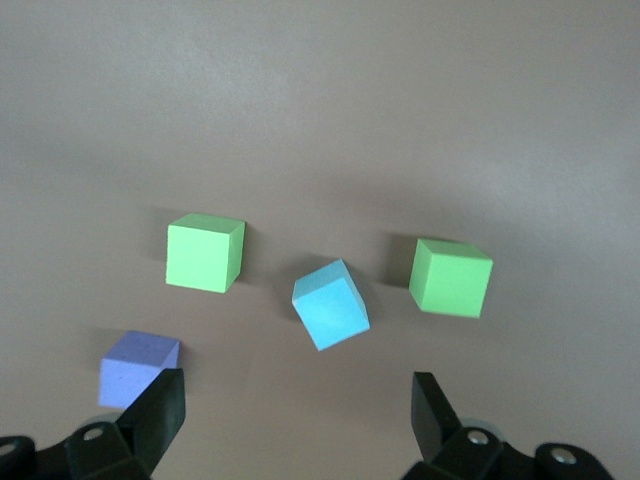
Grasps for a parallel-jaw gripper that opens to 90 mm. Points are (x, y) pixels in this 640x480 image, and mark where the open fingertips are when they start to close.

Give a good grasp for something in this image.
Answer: [[295, 316], [365, 284]]

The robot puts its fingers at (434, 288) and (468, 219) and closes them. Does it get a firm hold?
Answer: No

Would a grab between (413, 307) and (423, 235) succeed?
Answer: Yes

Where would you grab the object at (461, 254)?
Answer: [[412, 255], [489, 254]]

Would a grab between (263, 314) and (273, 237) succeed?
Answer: No

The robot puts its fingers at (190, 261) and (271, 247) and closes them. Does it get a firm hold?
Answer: No

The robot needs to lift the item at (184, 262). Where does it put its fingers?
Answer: [[192, 209], [232, 286]]

